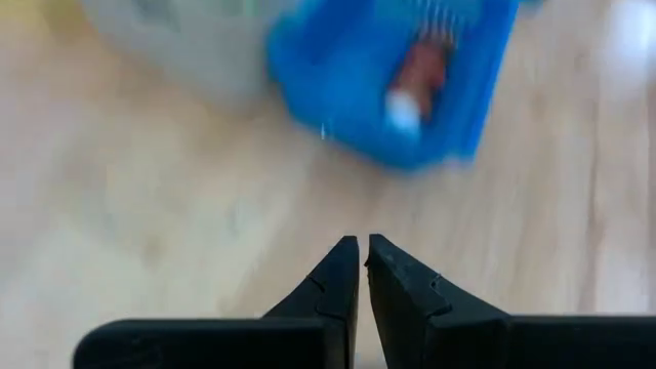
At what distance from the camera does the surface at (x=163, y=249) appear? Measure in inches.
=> About 6.8 inches.
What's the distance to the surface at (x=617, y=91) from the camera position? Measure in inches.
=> About 11.8 inches.
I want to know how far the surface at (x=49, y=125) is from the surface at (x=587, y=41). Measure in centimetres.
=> About 44.8 centimetres.
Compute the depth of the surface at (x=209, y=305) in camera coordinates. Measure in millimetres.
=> About 166 millimetres.
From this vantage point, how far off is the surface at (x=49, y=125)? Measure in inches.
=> About 7.4 inches.
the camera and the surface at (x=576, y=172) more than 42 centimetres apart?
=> No.
